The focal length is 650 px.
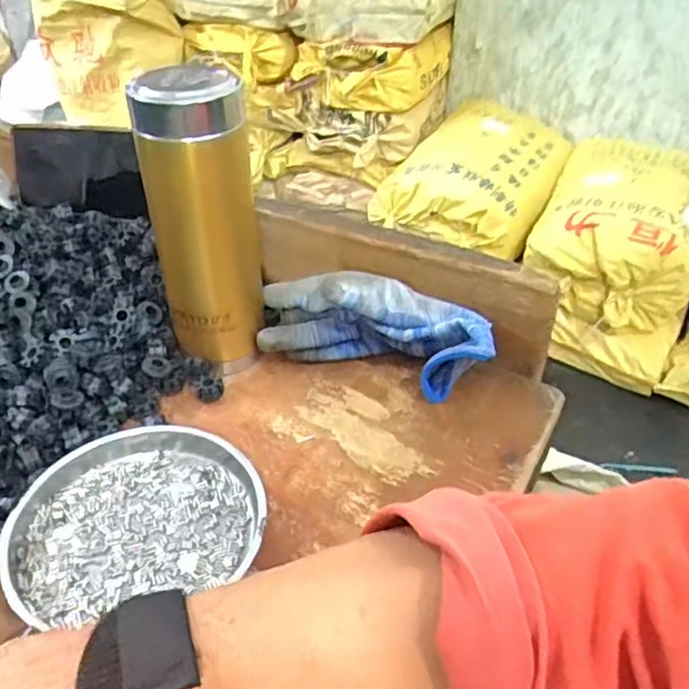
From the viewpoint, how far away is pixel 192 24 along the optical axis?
75.97 inches

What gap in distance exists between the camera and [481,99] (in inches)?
72.16

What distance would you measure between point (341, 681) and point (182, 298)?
0.931ft

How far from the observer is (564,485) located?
0.69 m

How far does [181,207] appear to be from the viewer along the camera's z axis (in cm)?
38.6

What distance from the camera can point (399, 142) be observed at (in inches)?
74.43

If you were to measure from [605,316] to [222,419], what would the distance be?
1.17 meters

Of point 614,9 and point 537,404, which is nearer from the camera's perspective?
point 537,404

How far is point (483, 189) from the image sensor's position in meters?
1.52

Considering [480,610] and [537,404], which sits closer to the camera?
[480,610]

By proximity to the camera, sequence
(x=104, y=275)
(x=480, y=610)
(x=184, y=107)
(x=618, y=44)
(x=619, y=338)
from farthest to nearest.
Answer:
(x=618, y=44)
(x=619, y=338)
(x=104, y=275)
(x=184, y=107)
(x=480, y=610)

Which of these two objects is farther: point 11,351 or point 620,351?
point 620,351

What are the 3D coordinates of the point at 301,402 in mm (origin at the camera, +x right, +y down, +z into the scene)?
(-29, 39, 431)

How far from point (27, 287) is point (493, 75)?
1.64 m

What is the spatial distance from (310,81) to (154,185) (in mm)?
1608

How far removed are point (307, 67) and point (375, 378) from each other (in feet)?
5.23

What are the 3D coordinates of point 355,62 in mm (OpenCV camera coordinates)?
(31, -755, 1733)

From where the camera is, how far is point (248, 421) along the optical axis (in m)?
0.42

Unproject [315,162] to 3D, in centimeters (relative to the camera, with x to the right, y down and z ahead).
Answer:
(-9.0, -55.8, 198.2)

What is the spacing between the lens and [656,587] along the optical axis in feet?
0.61

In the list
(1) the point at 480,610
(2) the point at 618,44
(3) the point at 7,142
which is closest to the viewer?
(1) the point at 480,610

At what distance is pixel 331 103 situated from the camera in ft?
6.04

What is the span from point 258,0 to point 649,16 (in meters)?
1.00
